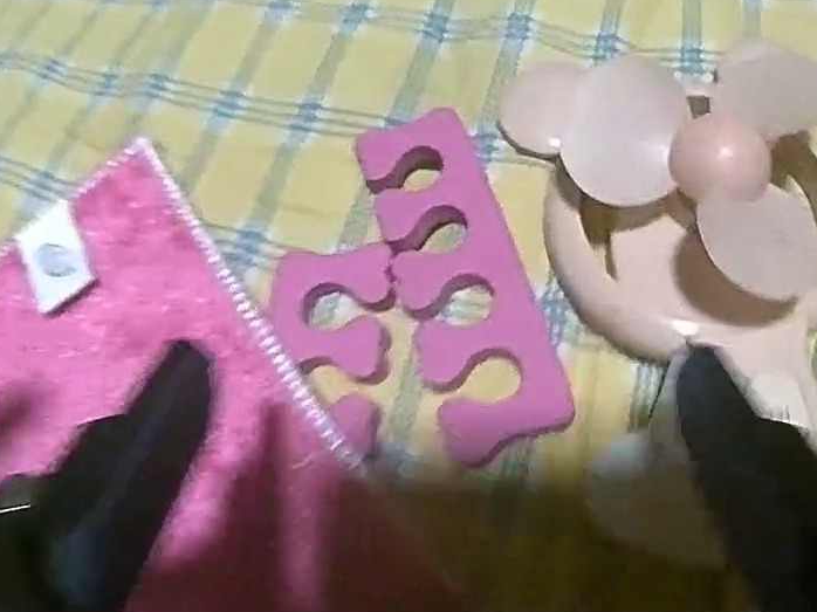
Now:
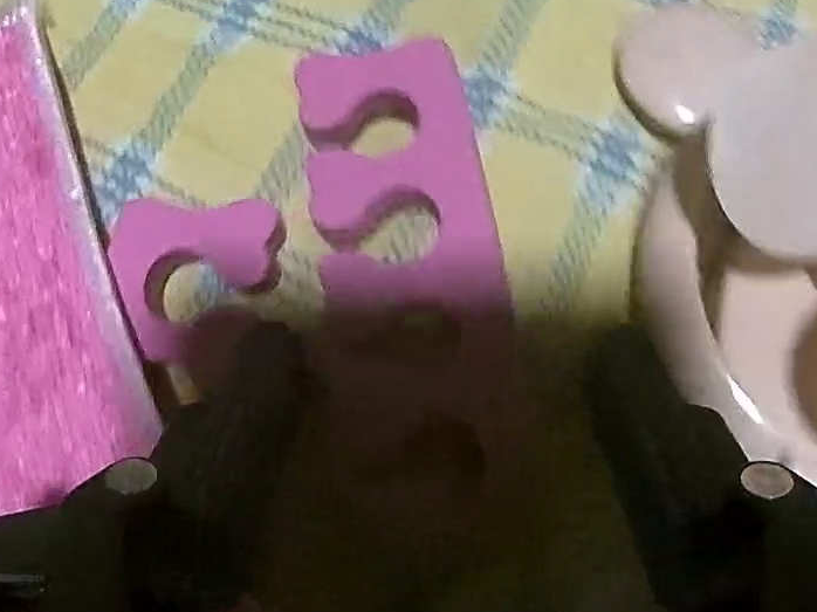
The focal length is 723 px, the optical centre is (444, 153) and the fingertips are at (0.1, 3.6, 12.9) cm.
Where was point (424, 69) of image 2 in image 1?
[441, 130]
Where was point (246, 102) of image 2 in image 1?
[324, 179]
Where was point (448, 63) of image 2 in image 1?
[457, 124]
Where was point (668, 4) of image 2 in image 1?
[605, 55]
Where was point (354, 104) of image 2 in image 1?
[397, 159]
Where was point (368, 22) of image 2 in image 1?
[396, 111]
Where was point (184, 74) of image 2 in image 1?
[274, 167]
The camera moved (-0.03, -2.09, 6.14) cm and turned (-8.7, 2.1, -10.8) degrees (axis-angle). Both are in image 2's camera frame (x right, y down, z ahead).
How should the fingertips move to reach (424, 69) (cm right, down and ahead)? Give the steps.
Match in image 1: (441, 130)
Lens distortion: small
Without the rotation = (441, 130) rotated by (8.7, -2.1, 10.8) degrees = (429, 17)
Parallax in y = 17 − 69 = -52 px
Pixels from centre = 17 − 153 = -136 px
Depth = (focal length × move down − pixels from centre × move ahead) ÷ parallax = (723 × (-2.09) − (-136) × 6.14) ÷ (-52) = (-1511.07 − (-835.04)) ÷ (-52) = -676.03 ÷ (-52) = 13.0 cm
Right of the camera = (x − centre x) × depth ÷ focal length = (424 − 444) × 13.0 ÷ 723 = -0.4 cm
Down from the camera = (y − centre y) × depth ÷ focal length = (69 − 153) × 13.0 ÷ 723 = -1.5 cm
From the fingertips = (right, down, depth) − fingertips = (-0.4, -1.5, 13.0) − (0.1, 3.6, 12.9) = (-0.5, -5.1, 0.1) cm
Between the fingers? no
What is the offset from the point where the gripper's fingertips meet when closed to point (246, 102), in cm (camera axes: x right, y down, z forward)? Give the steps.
Match in image 1: (324, 179)
Lens distortion: small
Without the rotation = (324, 179) rotated by (8.7, -2.1, 10.8) degrees = (303, 43)
Parallax in y = 43 − 102 = -59 px
Pixels from centre = 43 − 153 = -110 px
Depth = (focal length × move down − pixels from centre × move ahead) ÷ parallax = (723 × (-2.09) − (-110) × 6.14) ÷ (-59) = (-1511.07 − (-675.4)) ÷ (-59) = -835.67 ÷ (-59) = 14.2 cm
Right of the camera = (x − centre x) × depth ÷ focal length = (246 − 444) × 14.2 ÷ 723 = -3.9 cm
Down from the camera = (y − centre y) × depth ÷ focal length = (102 − 153) × 14.2 ÷ 723 = -1.0 cm
From the fingertips = (right, down, depth) − fingertips = (-3.9, -1.0, 14.2) − (0.1, 3.6, 12.9) = (-4.0, -4.6, 1.3) cm
Between the fingers? no
